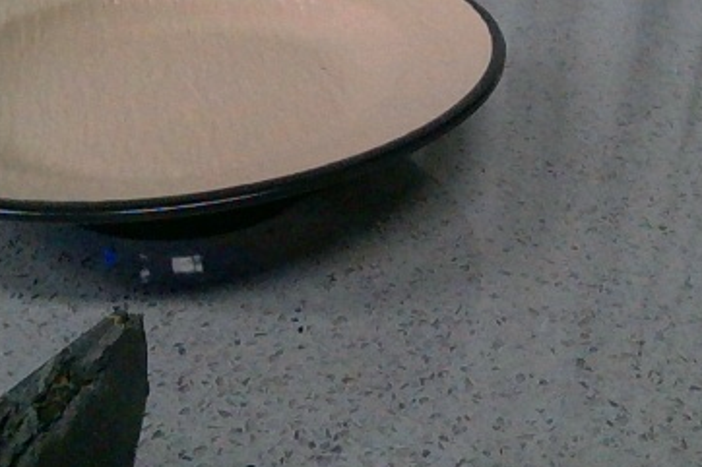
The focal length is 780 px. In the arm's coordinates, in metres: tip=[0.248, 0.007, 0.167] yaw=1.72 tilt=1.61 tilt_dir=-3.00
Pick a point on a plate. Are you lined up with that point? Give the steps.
Plate: at (158, 80)
Spot straight below the gripper: below the image
Offset right in the image ≈ -0.095 m
Offset up in the image ≈ 0.199 m
Image right, in the arm's axes = (cos(yaw), sin(yaw)) = (cos(1.72), sin(1.72)) = (-0.149, 0.989)
Image up, in the arm's axes = (-sin(yaw), cos(yaw)) = (-0.989, -0.149)
Move = offset right · image right + offset up · image up = -0.095 · (-0.149, 0.989) + 0.199 · (-0.989, -0.149) = (-0.183, -0.124) m
Goal = tip + move = (0.248, 0.007) + (-0.183, -0.124) = (0.065, -0.117) m
Distance to move = √((-0.183)² + (-0.124)²) = 0.221 m
Lined up (within 0.02 m)? 0.221 ≥ 0.02, so no
